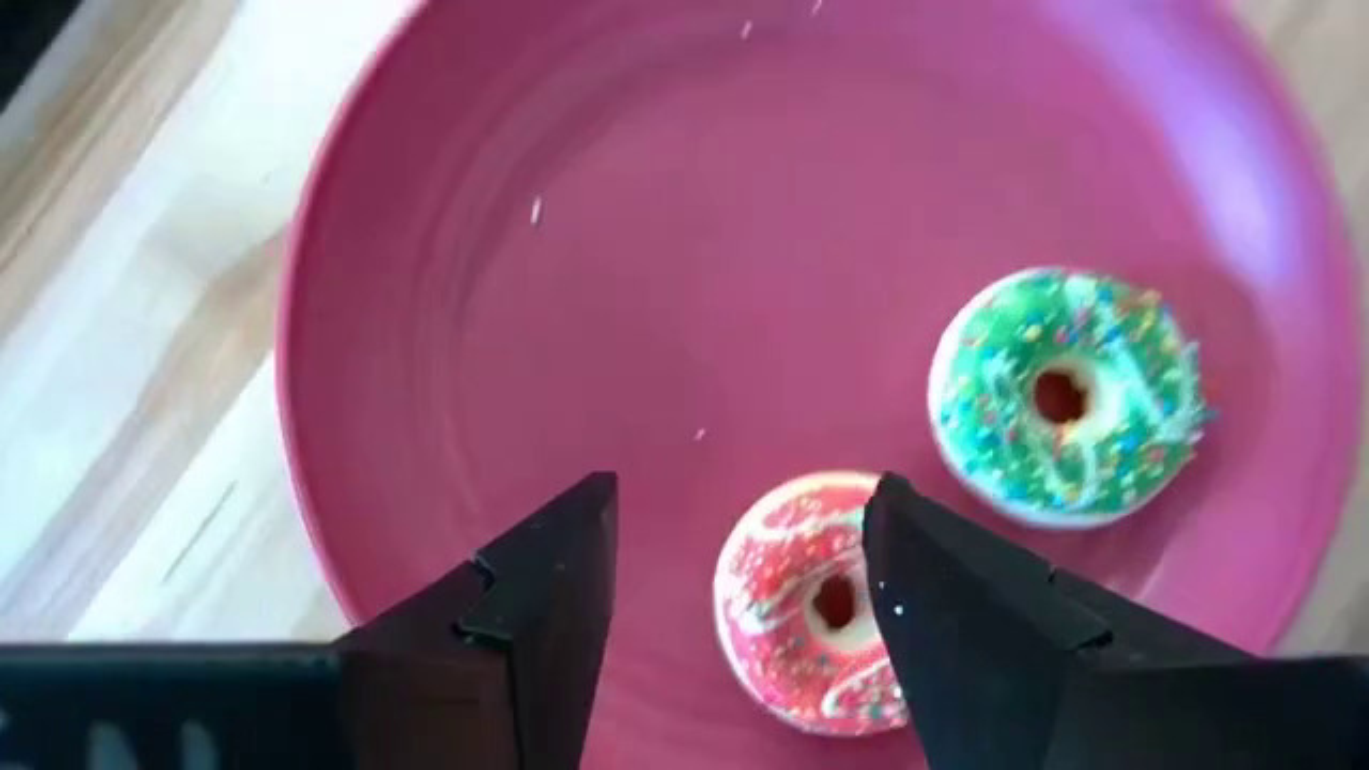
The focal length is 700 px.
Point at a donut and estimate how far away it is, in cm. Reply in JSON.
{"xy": [1066, 405], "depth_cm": 13.8}
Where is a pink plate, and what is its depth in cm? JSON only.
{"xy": [668, 210], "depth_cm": 15.5}
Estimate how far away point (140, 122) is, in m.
0.170
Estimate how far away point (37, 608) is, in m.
0.161
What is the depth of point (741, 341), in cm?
15.2
